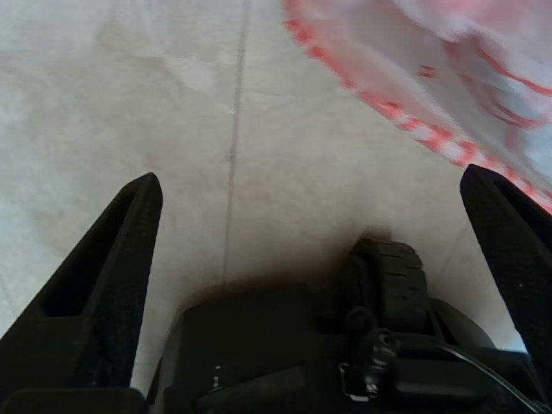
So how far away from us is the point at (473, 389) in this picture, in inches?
about 13.9 in
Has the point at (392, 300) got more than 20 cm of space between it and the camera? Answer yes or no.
yes
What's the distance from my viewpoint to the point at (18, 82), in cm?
about 40.8 cm
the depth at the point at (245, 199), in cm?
about 49.8 cm
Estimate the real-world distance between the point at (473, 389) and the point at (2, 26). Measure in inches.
about 20.4 in
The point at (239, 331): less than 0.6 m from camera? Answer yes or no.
yes
